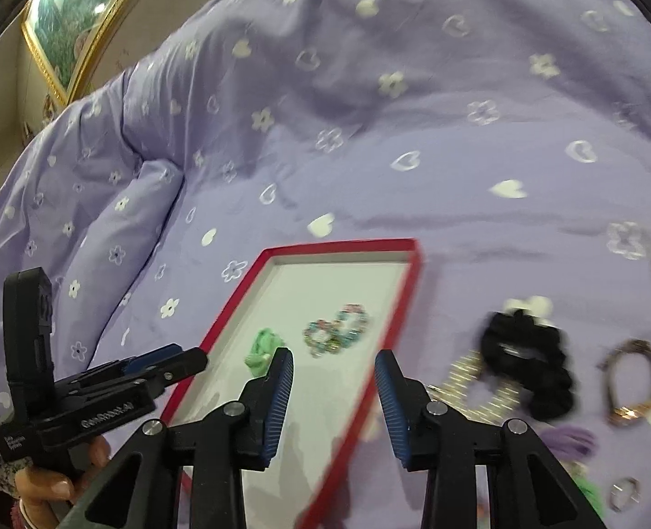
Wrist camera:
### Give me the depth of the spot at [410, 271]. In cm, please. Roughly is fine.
~23 centimetres

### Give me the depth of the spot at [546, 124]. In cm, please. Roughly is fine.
~25 centimetres

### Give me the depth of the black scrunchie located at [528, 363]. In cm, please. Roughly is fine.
~13 centimetres

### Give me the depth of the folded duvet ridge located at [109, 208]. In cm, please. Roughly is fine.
~57 centimetres

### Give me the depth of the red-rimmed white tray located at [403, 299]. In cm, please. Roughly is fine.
~22 centimetres

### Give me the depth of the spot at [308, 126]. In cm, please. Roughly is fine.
~44 centimetres

